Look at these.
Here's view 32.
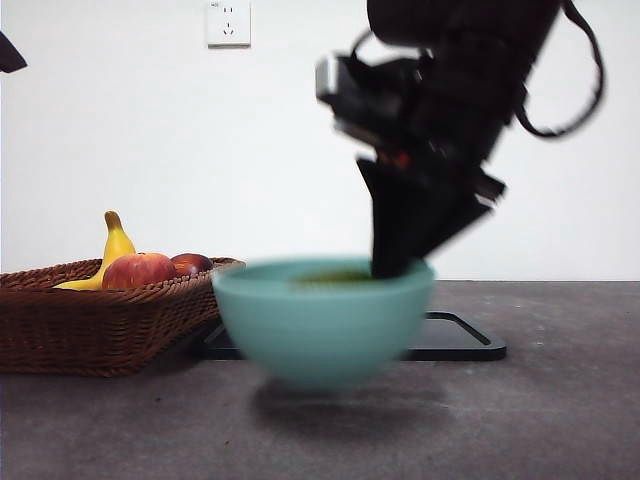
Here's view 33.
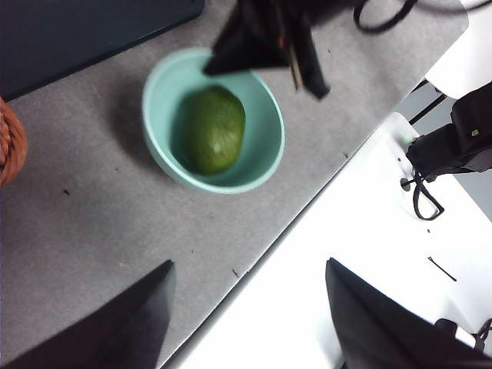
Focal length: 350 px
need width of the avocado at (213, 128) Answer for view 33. roughly 5.2 centimetres
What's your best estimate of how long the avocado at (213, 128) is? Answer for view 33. roughly 7.6 centimetres
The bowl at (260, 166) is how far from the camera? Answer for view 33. roughly 31.9 centimetres
